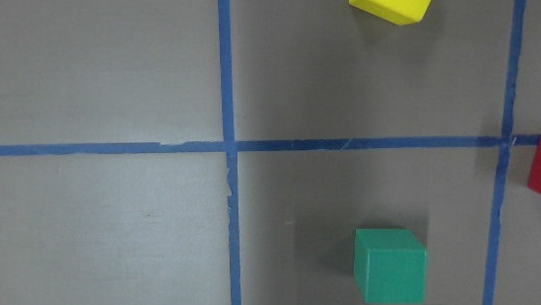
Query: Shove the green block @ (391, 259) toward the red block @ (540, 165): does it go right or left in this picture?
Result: right
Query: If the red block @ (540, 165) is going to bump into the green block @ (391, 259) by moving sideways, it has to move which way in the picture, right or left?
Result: left
